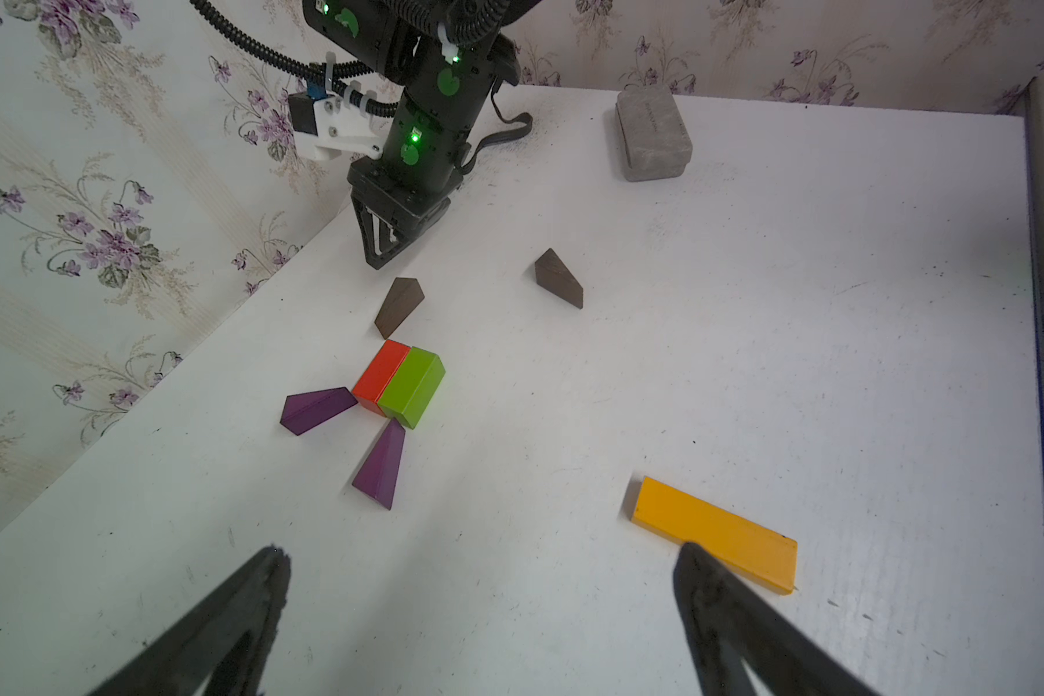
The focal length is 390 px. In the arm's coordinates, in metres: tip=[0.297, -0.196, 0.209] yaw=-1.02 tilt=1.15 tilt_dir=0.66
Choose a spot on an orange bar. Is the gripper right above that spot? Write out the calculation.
Orange bar: pixel (714, 529)
Going straight down, the gripper lands at: (552, 629)
Gap right in the picture: about 0.110 m
Gap up in the picture: about 0.047 m
Picture right, in the arm's axes = (cos(yaw), sin(yaw)) = (cos(-1.02), sin(-1.02)) = (0.523, -0.852)
Picture up, in the arm's axes = (-sin(yaw), cos(yaw)) = (0.852, 0.523)
Move = gap right * picture right + gap up * picture up = 0.110 * (0.523, -0.852) + 0.047 * (0.852, 0.523) = (0.098, -0.069) m
Target = tip + move = (0.297, -0.196) + (0.098, -0.069) = (0.395, -0.265) m
Length of the move = sqrt(0.098^2 + (-0.069)^2) = 0.120 m
Lined up (within 0.02 m)? 0.120 >= 0.02, so no
